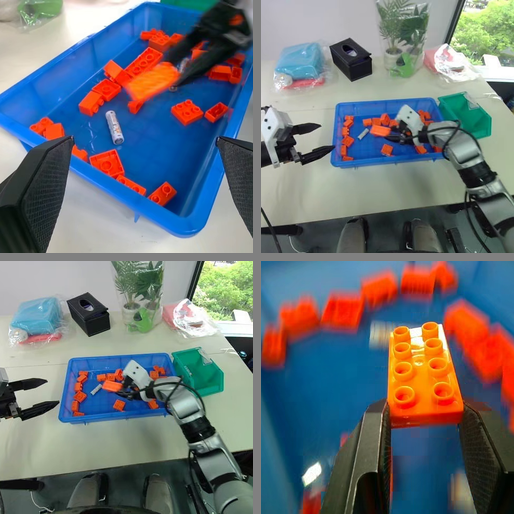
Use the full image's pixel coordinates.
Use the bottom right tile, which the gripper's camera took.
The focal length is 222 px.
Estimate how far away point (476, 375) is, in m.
0.162
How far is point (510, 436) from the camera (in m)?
0.066
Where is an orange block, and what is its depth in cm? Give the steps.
Position in the image: (422, 373)
Opposite edges: (388, 377), (454, 371)
Apparent span = √((454 - 388)² + (377 - 371)²) = 66 px
Actual span ≈ 3.0 cm
Depth = focal length × actual span / apparent span = 222 × 3.0 / 66 = 10.1 cm
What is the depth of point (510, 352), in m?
0.158
